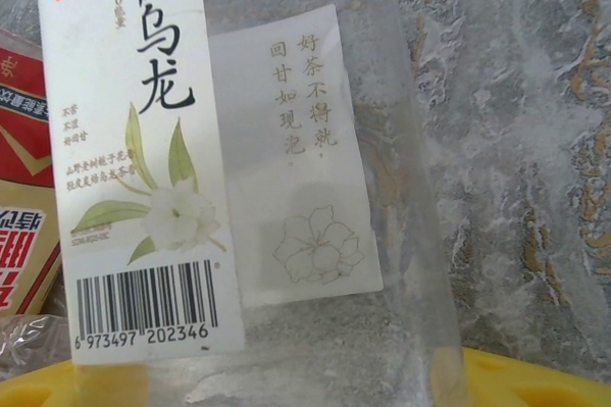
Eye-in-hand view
If the gripper ignored the item closer to the image's top edge, which of the white label at column 303, row 235 or the red label at column 4, row 144 would it pick?
=> the white label
Drag the red label at column 4, row 144 horizontally toward the nearest side edge of the frame. Which of its sides is at the back, right or left?
=> right
Numbering them 1 and 2 from the right in this photo, which gets number 1, the white label at column 303, row 235 or the red label at column 4, row 144?
=> the white label
